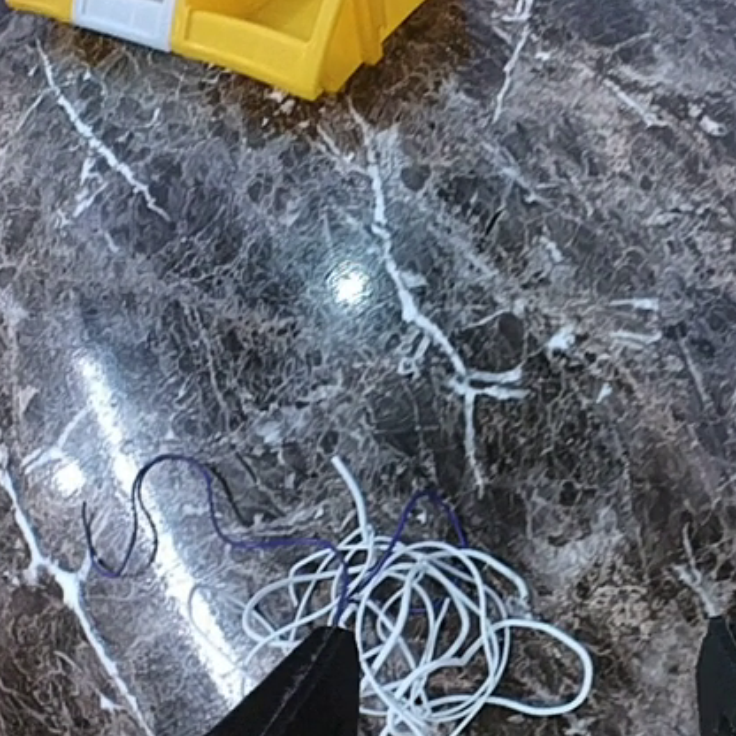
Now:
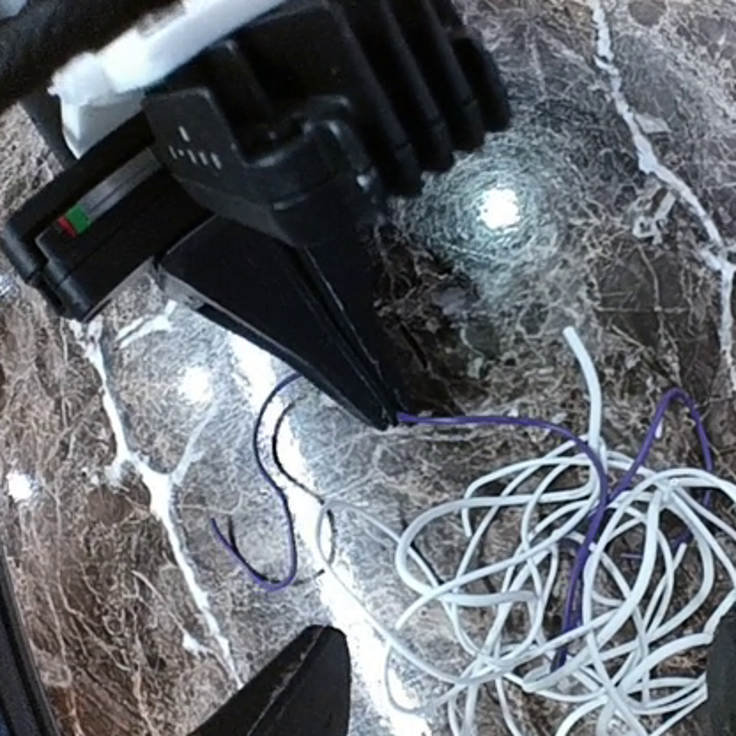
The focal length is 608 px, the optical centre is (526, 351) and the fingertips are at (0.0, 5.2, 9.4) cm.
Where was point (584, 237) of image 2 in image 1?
[362, 377]
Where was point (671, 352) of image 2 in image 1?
[429, 460]
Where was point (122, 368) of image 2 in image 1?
[29, 490]
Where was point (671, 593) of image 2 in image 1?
[438, 633]
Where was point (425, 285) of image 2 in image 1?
[251, 420]
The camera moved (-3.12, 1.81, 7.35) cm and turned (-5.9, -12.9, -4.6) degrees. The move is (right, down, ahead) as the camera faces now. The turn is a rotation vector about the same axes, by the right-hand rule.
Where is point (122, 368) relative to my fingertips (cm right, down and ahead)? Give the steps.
Same point in image 1: (29, 490)
Lens distortion: too large to triangulate
Depth ≈ 21.1 cm
Right of the camera ≈ -16.5 cm
Down from the camera ≈ 0.7 cm
From the fingertips = (right, down, depth) - fingertips = (-16.5, 0.7, 21.1) - (0.0, 5.2, 9.4) = (-16.5, -4.5, 11.7) cm
Between the fingers? no
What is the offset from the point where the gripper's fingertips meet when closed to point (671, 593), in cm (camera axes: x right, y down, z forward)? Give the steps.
Same point in image 1: (438, 633)
Lens distortion: too large to triangulate
Depth ≈ 16.7 cm
Right of the camera ≈ 4.3 cm
Down from the camera ≈ 7.2 cm
From the fingertips = (right, down, depth) - fingertips = (4.3, 7.2, 16.7) - (0.0, 5.2, 9.4) = (4.3, 2.0, 7.3) cm
Between the fingers? no
